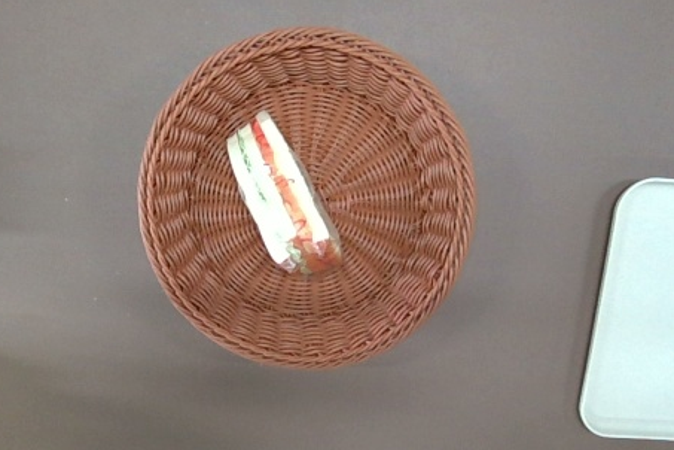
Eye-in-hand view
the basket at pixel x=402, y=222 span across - 291 millimeters
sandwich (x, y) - x=280, y=195
